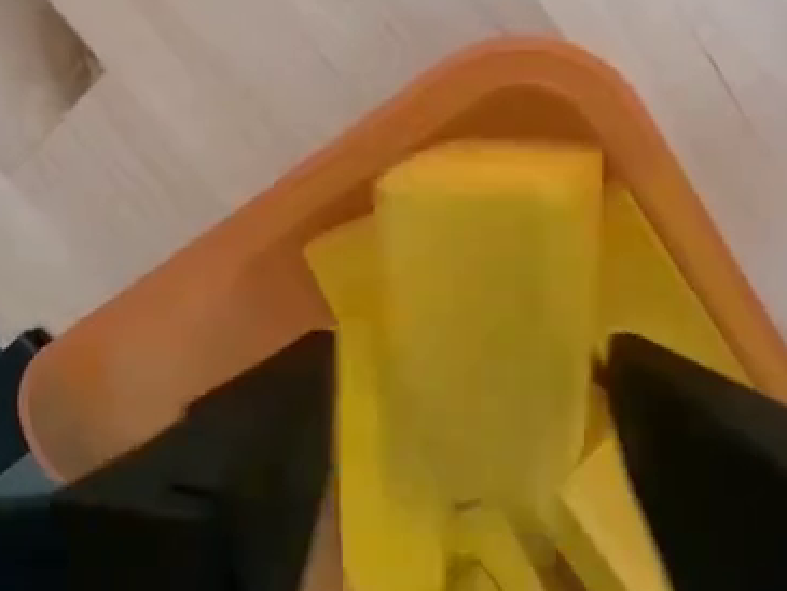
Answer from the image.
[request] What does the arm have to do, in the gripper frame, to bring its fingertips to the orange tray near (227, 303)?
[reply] left by 0.062 metres; down by 0.028 metres; forward by 0.074 metres
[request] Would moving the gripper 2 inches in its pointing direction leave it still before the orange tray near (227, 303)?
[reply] yep
